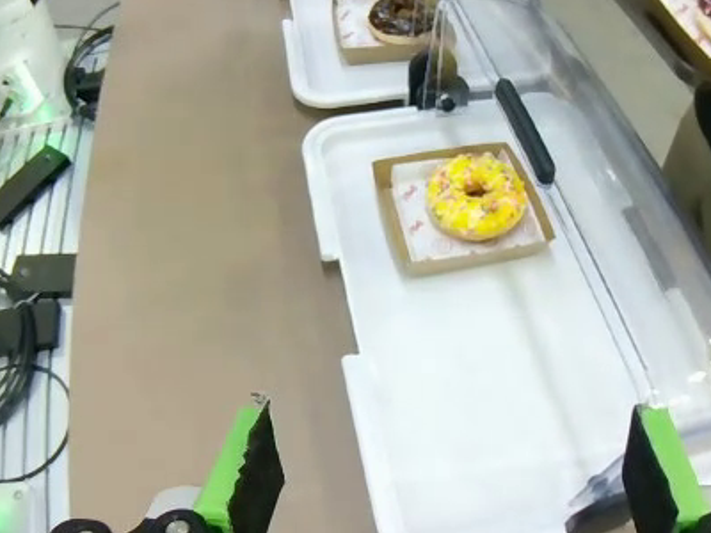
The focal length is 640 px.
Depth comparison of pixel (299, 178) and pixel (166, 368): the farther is pixel (299, 178).
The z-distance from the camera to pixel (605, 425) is 479 mm.
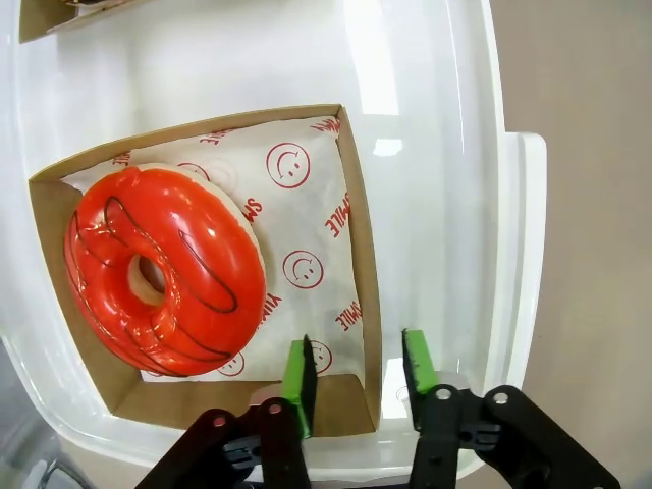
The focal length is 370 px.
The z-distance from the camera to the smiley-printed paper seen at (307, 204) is 143 mm.
